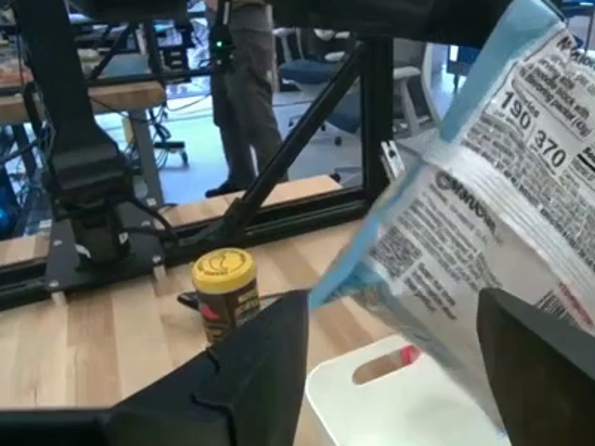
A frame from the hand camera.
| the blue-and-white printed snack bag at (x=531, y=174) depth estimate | 5 in |
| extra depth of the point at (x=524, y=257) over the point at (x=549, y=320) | 2 in |
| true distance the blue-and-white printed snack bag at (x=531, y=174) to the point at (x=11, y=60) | 89 in |
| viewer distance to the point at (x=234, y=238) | 25 in |
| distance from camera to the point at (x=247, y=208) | 24 in |
